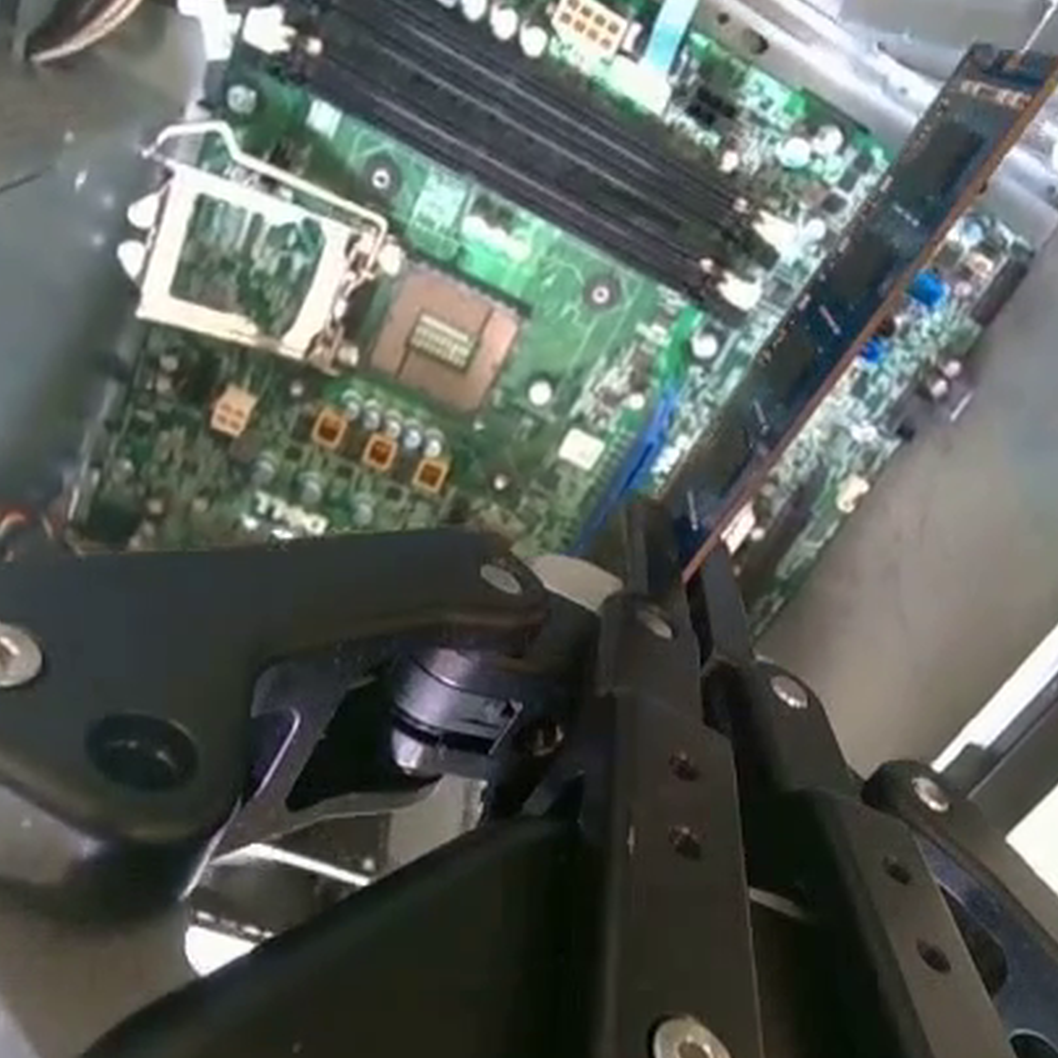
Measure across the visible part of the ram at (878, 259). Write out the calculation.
Actual size ≈ 7.2 cm
Edges: (695, 524), (1024, 50)
Size in pixels = √((1024 - 695)² + (524 - 50)²) = 577 px
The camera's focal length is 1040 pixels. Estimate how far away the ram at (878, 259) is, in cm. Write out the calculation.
Depth = focal length · actual size / size in pixels = 1040 · 7.2 / 577 = 13.0 cm
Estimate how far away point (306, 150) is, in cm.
30.6
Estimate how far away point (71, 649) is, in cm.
7.3
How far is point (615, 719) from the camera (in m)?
0.097
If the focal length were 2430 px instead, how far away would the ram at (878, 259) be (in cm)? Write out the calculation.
Depth = focal length · actual size / size in pixels = 2430 · 7.2 / 577 = 30.3 cm
